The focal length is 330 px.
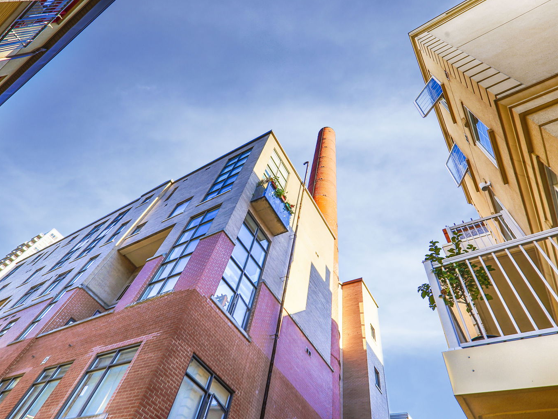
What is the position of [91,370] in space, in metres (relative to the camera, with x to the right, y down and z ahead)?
(-5.23, 4.48, 9.21)

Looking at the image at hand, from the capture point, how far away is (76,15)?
1121 cm

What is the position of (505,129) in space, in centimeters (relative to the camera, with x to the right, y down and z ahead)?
(416, -147, 621)

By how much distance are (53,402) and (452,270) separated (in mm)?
10425

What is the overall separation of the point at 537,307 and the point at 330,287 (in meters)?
11.8

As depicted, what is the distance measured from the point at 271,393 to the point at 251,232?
5.97 m

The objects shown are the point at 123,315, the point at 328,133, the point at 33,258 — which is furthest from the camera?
the point at 328,133

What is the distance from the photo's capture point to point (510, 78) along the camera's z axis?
6195 millimetres

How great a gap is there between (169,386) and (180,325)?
4.63 feet

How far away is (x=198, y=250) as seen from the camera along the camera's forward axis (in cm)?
1134

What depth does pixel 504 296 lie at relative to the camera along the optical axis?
832 cm

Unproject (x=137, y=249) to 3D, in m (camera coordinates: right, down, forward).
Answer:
(-7.01, 1.98, 16.34)

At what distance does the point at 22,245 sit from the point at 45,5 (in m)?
67.1

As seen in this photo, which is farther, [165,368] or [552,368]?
[165,368]

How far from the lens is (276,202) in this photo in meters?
14.6

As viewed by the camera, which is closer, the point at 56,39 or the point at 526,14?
the point at 526,14

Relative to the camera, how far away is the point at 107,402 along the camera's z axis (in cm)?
770

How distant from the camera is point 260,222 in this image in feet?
47.9

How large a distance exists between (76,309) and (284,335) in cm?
874

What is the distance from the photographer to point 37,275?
21.5 meters

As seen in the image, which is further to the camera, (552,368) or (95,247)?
(95,247)

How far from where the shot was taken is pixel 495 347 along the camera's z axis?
168 inches

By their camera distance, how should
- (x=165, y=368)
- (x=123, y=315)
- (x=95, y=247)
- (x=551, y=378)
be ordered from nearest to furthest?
(x=551, y=378), (x=165, y=368), (x=123, y=315), (x=95, y=247)
